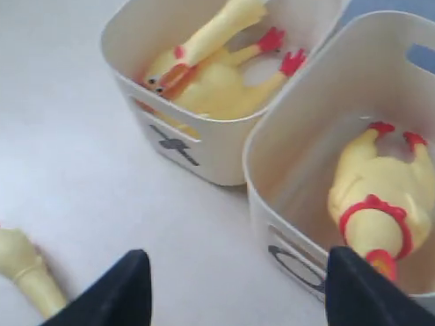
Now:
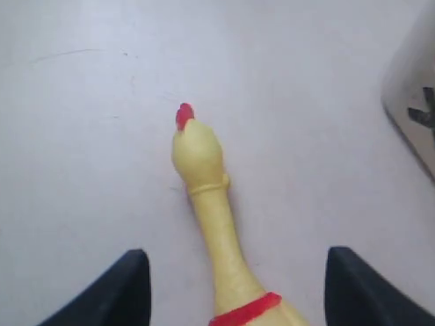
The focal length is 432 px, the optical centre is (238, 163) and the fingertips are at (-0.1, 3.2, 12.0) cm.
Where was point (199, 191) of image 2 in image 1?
[18, 278]
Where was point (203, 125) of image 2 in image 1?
[3, 229]
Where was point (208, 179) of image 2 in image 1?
[21, 266]
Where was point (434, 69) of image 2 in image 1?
[143, 113]
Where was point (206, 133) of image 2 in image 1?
[5, 233]
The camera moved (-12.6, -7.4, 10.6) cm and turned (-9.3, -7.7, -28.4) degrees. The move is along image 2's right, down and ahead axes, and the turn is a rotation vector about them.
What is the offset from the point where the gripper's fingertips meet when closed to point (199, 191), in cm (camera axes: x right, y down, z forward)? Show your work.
Same point in image 1: (18, 278)
Lens distortion: small
Without the rotation = (18, 278) rotated by (9.3, 7.7, 28.4) degrees = (77, 108)
Parallax in x = 77 - 199 = -122 px
Pixels from centre = 77 - 238 = -161 px
Depth = (focal length * move right - pixels from centre * move ahead) / parallax = (432 * (-12.6) - (-161) * 10.6) / (-122) = (-5443.2 - (-1706.6)) / (-122) = -3736.6 / (-122) = 30.6 cm
Right of the camera = (x - centre x) * depth / focal length = (199 - 238) * 30.6 / 432 = -2.8 cm
Down from the camera = (y - centre y) * depth / focal length = (191 - 163) * 30.6 / 432 = 2.0 cm
Offset = (right, down, depth) - fingertips = (-2.8, 2.0, 30.6) - (-0.1, 3.2, 12.0) = (-2.7, -1.2, 18.6) cm
Is that point where the fingertips would close? no
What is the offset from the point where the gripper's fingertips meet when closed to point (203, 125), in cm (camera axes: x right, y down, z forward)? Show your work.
Same point in image 1: (3, 229)
Lens distortion: small
Without the rotation = (3, 229) rotated by (9.3, 7.7, 28.4) degrees = (84, 60)
Parallax in x = 84 - 203 = -119 px
Pixels from centre = 84 - 238 = -154 px
Depth = (focal length * move right - pixels from centre * move ahead) / parallax = (432 * (-12.6) - (-154) * 10.6) / (-119) = (-5443.2 - (-1632.4)) / (-119) = -3810.8 / (-119) = 32.0 cm
Right of the camera = (x - centre x) * depth / focal length = (203 - 238) * 32.0 / 432 = -2.6 cm
Down from the camera = (y - centre y) * depth / focal length = (125 - 163) * 32.0 / 432 = -2.8 cm
Offset = (right, down, depth) - fingertips = (-2.6, -2.8, 32.0) - (-0.1, 3.2, 12.0) = (-2.5, -6.0, 20.0) cm
Is that point where the fingertips would close? no
